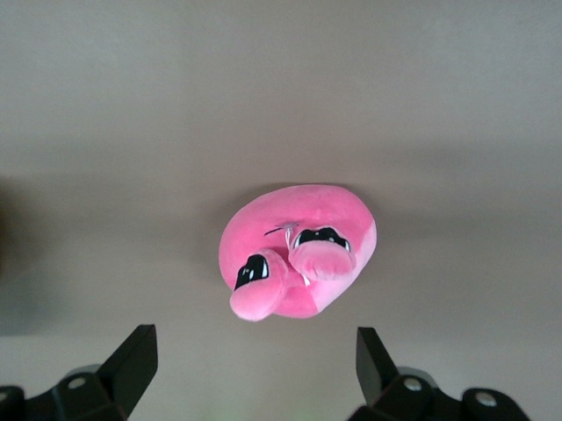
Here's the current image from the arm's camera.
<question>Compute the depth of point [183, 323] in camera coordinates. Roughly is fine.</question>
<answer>526 millimetres</answer>
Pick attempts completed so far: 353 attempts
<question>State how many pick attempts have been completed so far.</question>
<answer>353 attempts</answer>
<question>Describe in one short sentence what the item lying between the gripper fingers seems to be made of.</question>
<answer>It seems to be made of soft, fuzzy plush fabric.</answer>
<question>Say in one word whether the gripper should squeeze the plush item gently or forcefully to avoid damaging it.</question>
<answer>Gently</answer>
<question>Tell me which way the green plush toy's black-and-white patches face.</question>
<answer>The plush toy is pink, not green.</answer>
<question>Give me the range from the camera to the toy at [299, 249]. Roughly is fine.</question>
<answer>281 millimetres</answer>
